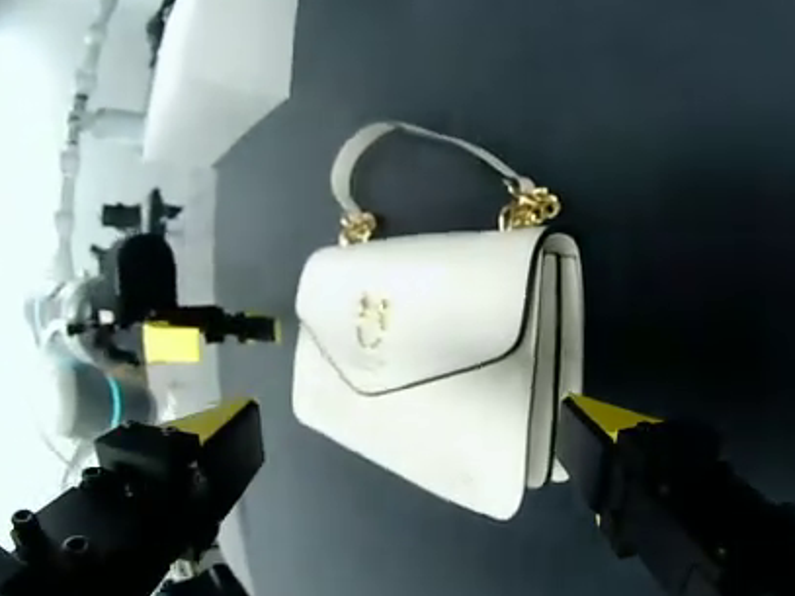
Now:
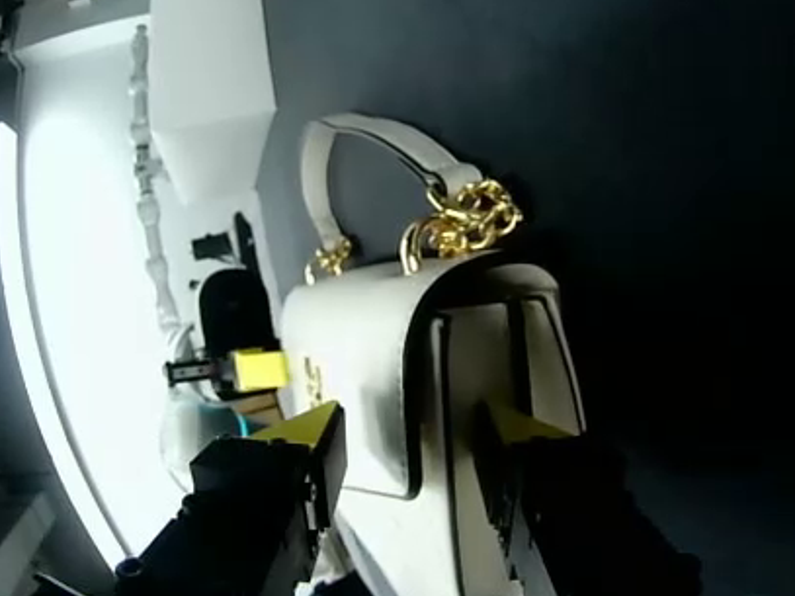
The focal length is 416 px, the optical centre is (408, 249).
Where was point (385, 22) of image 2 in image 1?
[466, 69]
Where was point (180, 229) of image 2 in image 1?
[95, 190]
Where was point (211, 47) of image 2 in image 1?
[244, 23]
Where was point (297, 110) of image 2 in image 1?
[315, 104]
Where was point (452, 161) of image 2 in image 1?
[507, 172]
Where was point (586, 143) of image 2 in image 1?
[602, 179]
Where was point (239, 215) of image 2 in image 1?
[156, 192]
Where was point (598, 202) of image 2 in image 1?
[603, 208]
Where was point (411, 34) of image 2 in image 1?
[490, 85]
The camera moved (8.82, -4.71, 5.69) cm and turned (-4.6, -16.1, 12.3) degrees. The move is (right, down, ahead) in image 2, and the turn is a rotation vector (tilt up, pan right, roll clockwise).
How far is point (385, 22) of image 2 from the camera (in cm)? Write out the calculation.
Same point in image 1: (466, 69)
Lens distortion: too large to triangulate
Depth by eye ≈ 17.1 cm
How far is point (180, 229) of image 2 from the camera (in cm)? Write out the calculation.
Same point in image 1: (95, 190)
Lens distortion: too large to triangulate
Depth by eye ≈ 237.1 cm
